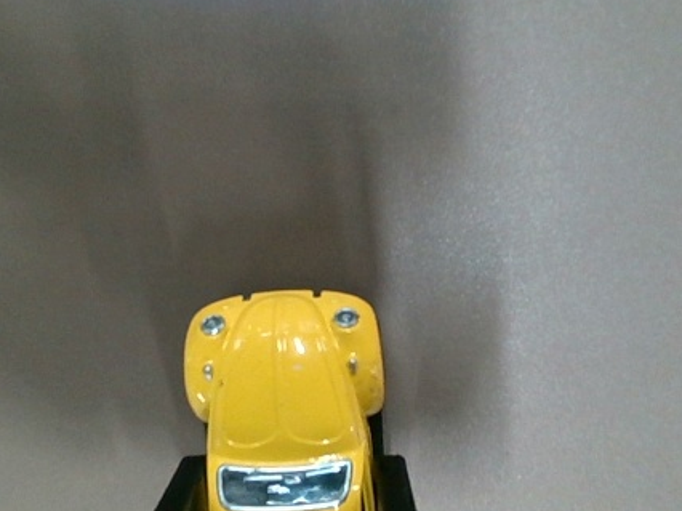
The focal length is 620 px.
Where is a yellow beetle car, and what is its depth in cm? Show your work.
Position in the image: (284, 364)
Endpoints: (207, 465), (370, 465)
Size in the image = 370 - 207 = 163 px
Physical size: about 3.3 cm
Distance = focal length * physical size / size in the image = 620 * 3.3 / 163 = 12.6 cm
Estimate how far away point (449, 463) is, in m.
0.166
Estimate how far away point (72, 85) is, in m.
0.147
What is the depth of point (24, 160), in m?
0.151
